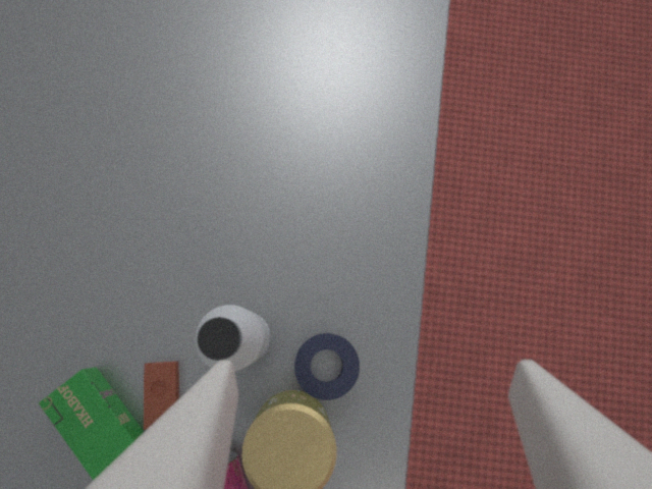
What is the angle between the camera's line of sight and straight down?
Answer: Approximately 10°.
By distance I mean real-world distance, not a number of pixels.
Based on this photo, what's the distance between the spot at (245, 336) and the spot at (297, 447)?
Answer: Approximately 9.8 cm.
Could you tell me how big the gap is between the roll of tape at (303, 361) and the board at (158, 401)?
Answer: Approximately 11.5 cm.
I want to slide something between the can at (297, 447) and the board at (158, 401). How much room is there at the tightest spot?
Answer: Approximately 7.3 cm.
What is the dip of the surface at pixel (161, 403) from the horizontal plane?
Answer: Approximately 0°.
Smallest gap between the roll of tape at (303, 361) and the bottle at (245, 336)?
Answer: Approximately 2.9 cm.
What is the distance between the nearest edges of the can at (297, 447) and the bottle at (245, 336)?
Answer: Approximately 3.8 cm.
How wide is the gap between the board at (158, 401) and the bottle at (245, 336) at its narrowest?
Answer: Approximately 4.2 cm.
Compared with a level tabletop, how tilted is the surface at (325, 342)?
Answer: Approximately 0°.
